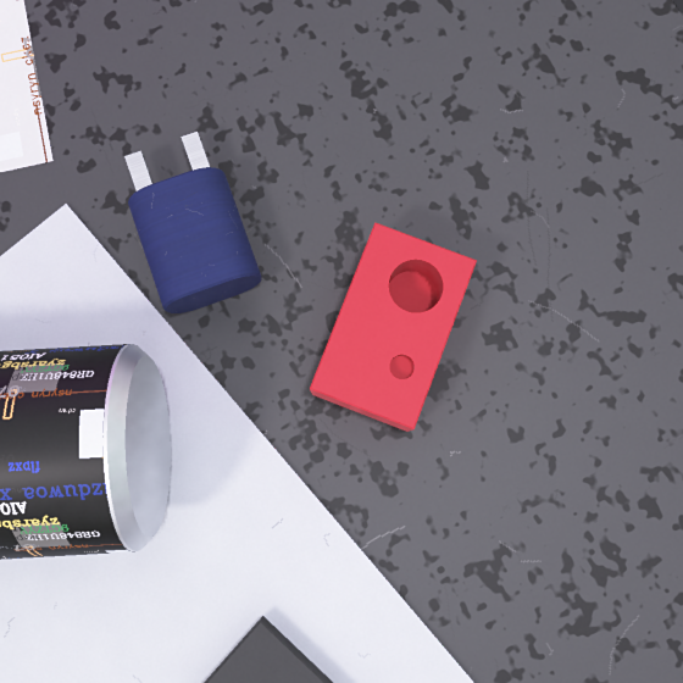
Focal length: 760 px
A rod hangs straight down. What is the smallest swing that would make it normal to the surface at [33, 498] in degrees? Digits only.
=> 24
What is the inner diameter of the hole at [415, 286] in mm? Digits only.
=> 19
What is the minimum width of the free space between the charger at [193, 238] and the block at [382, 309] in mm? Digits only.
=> 32
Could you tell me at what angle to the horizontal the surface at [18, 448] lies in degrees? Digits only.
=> 1
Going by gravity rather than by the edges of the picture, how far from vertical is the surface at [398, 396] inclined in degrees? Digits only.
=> 90
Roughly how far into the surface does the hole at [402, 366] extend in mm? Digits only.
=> 4
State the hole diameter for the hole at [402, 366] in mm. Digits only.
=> 8
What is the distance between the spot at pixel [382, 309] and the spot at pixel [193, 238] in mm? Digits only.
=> 71
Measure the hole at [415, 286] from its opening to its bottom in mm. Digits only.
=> 17
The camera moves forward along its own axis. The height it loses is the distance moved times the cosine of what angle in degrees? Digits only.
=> 8
